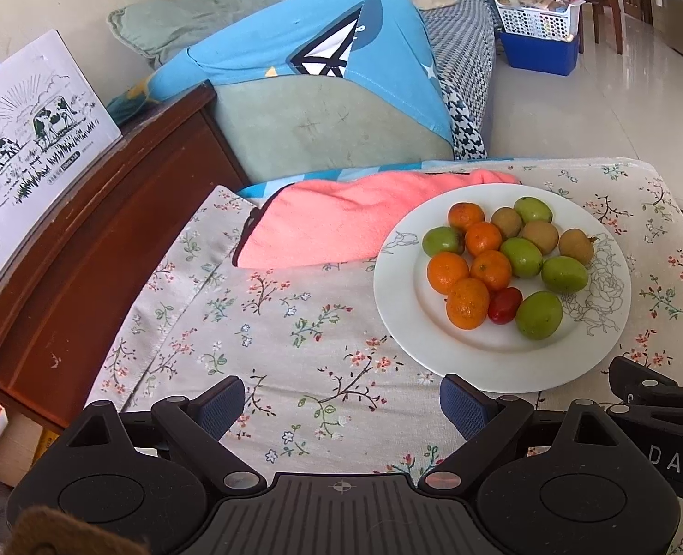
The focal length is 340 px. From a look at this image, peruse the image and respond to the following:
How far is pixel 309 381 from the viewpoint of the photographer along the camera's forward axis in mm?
248

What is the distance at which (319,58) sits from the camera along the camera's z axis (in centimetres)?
34.0

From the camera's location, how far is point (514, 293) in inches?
8.40

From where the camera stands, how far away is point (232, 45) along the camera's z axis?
35.5 centimetres

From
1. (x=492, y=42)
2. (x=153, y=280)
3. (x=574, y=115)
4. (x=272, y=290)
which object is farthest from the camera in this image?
(x=492, y=42)

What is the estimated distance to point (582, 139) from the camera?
0.844 meters

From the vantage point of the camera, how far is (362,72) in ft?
1.113

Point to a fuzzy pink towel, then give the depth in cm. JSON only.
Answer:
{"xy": [334, 218], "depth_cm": 32.8}

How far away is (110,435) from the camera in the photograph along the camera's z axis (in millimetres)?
65

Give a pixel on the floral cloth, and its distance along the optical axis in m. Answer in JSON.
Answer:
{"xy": [297, 329], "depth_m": 0.285}

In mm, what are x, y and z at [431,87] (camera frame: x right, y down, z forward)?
(100, -216, 338)

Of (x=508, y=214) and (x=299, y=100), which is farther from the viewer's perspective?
(x=299, y=100)

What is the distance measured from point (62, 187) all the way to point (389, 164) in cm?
41.3

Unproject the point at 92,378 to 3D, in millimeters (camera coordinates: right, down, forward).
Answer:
(-281, 109, 302)

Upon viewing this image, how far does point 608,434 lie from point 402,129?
0.392 meters

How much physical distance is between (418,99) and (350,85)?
0.080 meters

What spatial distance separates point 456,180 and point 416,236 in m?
0.090

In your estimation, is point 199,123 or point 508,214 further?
point 199,123

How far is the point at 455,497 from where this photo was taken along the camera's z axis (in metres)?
0.054
